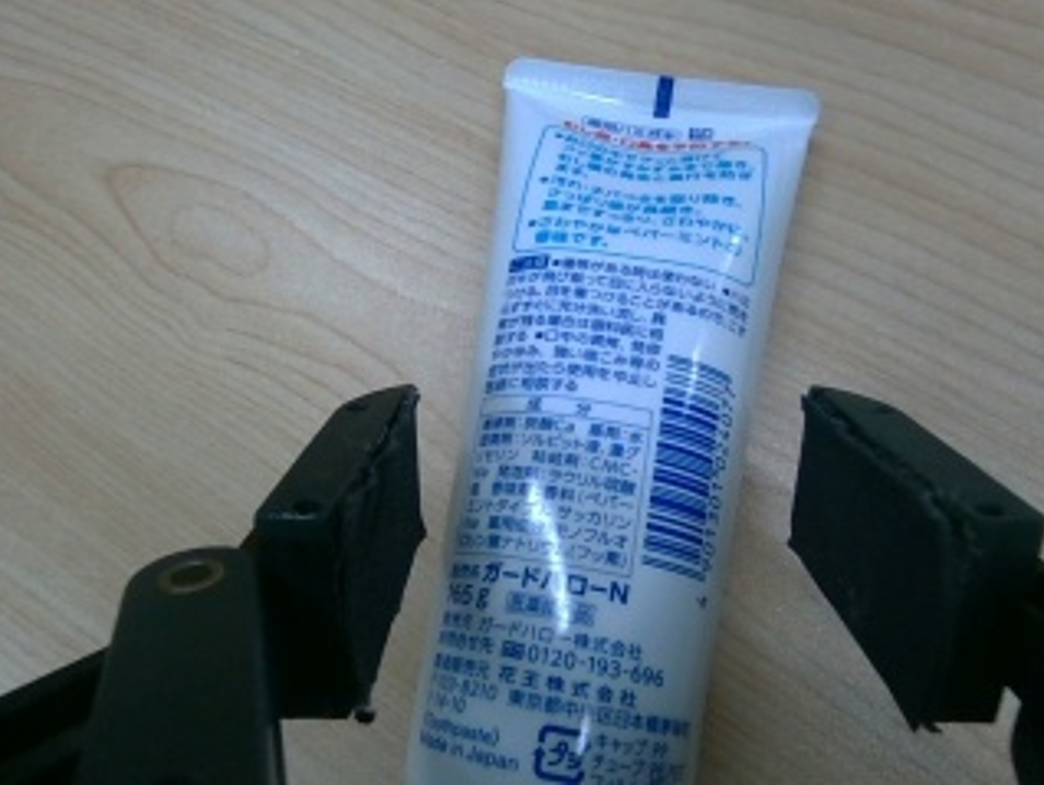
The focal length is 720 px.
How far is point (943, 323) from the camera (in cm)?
13.2
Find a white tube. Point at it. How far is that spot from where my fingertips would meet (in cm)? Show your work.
Where the fingertips would meet: at (602, 445), depth ≈ 11.2 cm
White tube: at (651, 162), depth ≈ 13.3 cm
Forward = object depth - fingertip depth = 13.3 - 11.2 = 2.1 cm
Right of the fingertips ≈ 1.1 cm
Down from the fingertips ≈ -5.1 cm
Total distance = √(forward² + right² + down²) = √(2.1² + 1.1² + (-5.1)²) = 5.6 cm
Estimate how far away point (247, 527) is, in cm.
13.3
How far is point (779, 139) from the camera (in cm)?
13.1
